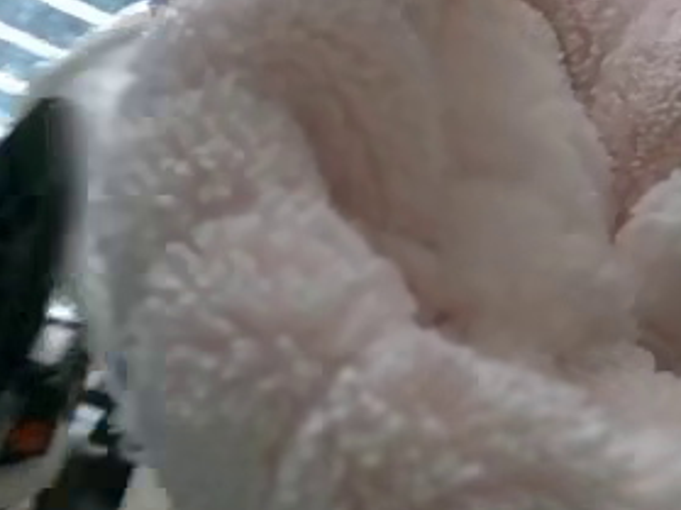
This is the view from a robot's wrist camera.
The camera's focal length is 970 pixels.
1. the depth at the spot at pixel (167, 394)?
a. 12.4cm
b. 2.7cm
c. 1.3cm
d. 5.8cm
d
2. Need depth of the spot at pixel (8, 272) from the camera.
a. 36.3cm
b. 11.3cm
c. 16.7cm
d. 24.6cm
d
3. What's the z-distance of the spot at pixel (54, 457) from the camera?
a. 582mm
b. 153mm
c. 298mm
c
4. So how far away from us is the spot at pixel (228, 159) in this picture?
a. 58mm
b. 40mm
a
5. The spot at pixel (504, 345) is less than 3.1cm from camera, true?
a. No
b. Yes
a
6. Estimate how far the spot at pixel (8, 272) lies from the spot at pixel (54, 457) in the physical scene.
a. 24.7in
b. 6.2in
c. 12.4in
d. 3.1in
d
